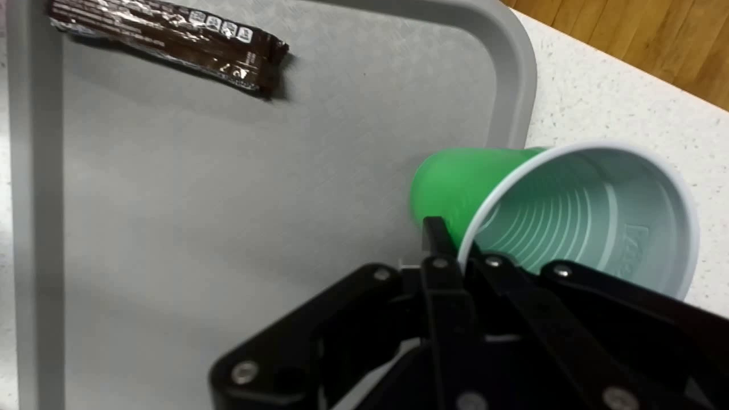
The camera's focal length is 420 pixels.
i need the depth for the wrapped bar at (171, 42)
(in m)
0.235m

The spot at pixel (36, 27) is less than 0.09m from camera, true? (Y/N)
N

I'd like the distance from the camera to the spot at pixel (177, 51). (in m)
0.237m

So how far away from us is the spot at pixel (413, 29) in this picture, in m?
0.261m

